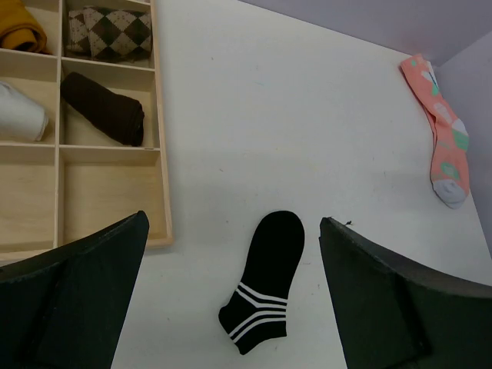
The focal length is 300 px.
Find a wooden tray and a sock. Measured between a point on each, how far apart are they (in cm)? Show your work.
Wooden tray: pixel (71, 184), depth ≈ 35.2 cm
Sock: pixel (254, 318), depth ≈ 39.4 cm
Difference in the image plane ≈ 28.0 cm
Depth difference = 39.4 − 35.2 = 4.2 cm
Straight-line distance = √(difference in the image plane² + depth difference²) = √(28.0² + 4.2²) = 28.3 cm
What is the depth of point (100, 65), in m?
0.365
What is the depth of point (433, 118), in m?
0.694
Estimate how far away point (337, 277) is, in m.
0.120
